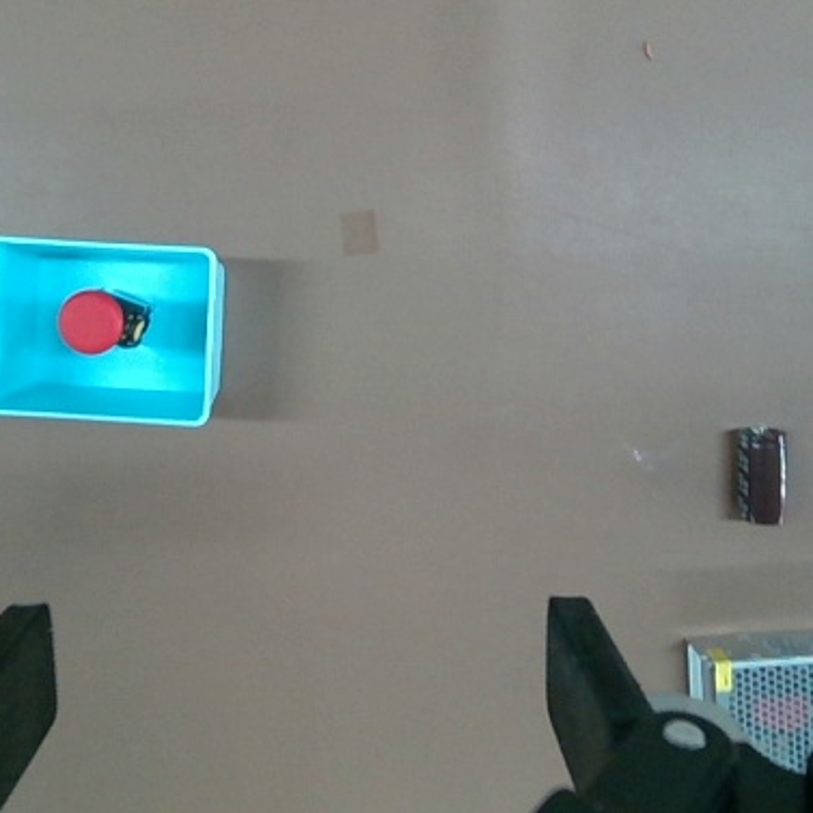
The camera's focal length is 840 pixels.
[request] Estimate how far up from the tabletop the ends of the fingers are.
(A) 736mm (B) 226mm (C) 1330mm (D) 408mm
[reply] D
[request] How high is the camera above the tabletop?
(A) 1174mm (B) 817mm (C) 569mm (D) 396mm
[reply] C
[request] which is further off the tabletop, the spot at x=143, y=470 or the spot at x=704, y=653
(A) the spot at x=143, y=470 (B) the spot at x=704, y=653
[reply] B
